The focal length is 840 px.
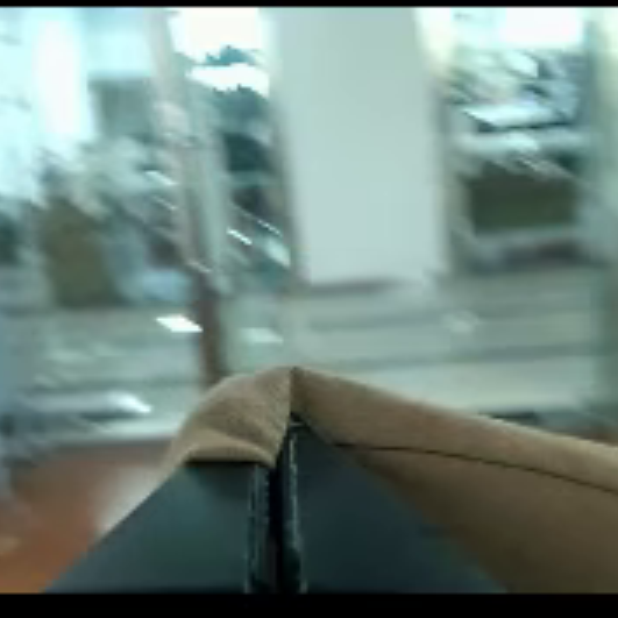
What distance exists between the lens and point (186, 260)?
6.617 ft

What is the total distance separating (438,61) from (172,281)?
80.3cm

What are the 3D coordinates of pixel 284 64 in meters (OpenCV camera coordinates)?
(-0.054, -0.537, 1.842)

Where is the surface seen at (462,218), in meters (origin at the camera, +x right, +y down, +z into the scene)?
(0.363, -0.215, 1.999)

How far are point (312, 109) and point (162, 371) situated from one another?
0.76m

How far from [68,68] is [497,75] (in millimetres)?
955

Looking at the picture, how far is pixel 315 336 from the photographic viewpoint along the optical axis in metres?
2.08

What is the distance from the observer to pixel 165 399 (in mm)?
2160

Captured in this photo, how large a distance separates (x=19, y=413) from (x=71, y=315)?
1.047ft

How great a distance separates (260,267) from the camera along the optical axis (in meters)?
2.02

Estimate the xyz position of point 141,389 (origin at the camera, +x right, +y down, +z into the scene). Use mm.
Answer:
(-432, 207, 2152)

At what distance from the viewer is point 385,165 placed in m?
1.93

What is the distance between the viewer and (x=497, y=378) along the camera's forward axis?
7.067 feet

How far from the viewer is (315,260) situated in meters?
2.00

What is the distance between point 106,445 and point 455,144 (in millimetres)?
1162

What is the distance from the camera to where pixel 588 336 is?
212.6cm

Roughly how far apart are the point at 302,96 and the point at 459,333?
0.71m

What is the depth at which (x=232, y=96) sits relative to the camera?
1875 mm
